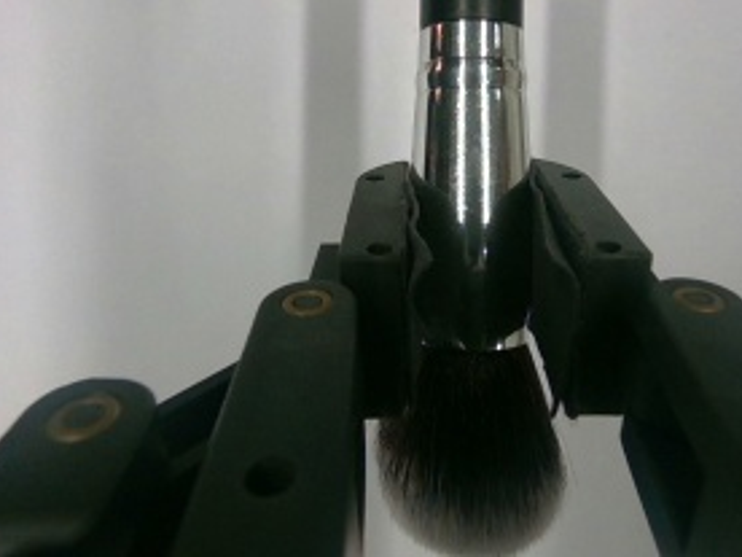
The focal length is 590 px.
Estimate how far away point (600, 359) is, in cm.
7.9
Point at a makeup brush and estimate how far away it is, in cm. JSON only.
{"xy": [471, 472], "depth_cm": 8.6}
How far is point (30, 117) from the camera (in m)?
0.182
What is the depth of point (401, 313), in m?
0.078
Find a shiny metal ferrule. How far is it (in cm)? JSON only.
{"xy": [471, 154], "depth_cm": 8.7}
